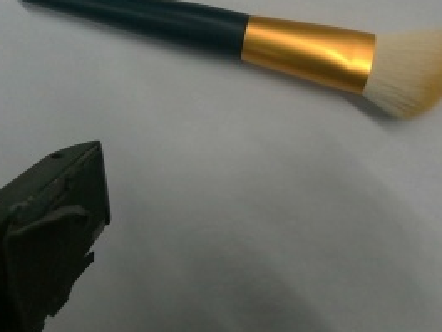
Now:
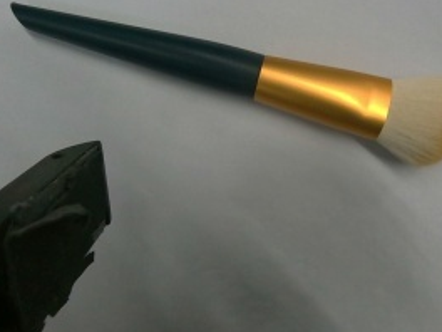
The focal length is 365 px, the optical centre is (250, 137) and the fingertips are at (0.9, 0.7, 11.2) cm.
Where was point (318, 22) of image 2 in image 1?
out of view
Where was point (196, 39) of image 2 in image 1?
[185, 2]
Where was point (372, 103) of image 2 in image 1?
[356, 57]
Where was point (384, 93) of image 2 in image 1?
[367, 47]
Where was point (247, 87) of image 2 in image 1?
[234, 46]
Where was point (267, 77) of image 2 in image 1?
[253, 36]
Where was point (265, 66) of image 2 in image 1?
[251, 25]
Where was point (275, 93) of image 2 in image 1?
[262, 50]
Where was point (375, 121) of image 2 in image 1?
[360, 74]
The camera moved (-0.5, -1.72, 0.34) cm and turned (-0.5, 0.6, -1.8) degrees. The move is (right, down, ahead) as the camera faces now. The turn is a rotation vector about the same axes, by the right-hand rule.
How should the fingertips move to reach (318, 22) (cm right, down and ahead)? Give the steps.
In image 1: out of view, so can't triangulate
Depth ≈ 14.5 cm
Right of the camera = (x - centre x) × depth / focal length = (318 - 250) × 14.5 / 365 = 2.7 cm
Down from the camera = (y - centre y) × depth / focal length = (22 - 137) × 14.5 / 365 = -4.6 cm
From the fingertips = (right, down, depth) - fingertips = (2.7, -4.6, 14.5) - (0.9, 0.7, 11.2) = (1.8, -5.3, 3.3) cm
Between the fingers? no
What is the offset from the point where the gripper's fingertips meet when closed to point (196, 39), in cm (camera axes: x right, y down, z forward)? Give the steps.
In image 1: (185, 2)
Lens distortion: small
Without the rotation = (185, 2) rotated by (0.5, -0.6, 1.8) degrees = (185, -4)
Parallax in y = -4 - 39 = -43 px
Pixels from centre = -4 - 137 = -141 px
Depth = (focal length × move down - pixels from centre × move ahead) / parallax = (365 × (-1.72) - (-141) × 0.34) / (-43) = (-627.8 - (-47.94)) / (-43) = -579.86 / (-43) = 13.5 cm
Right of the camera = (x - centre x) × depth / focal length = (196 - 250) × 13.5 / 365 = -2.0 cm
Down from the camera = (y - centre y) × depth / focal length = (39 - 137) × 13.5 / 365 = -3.6 cm
From the fingertips = (right, down, depth) - fingertips = (-2.0, -3.6, 13.5) - (0.9, 0.7, 11.2) = (-2.9, -4.3, 2.3) cm
Between the fingers? no
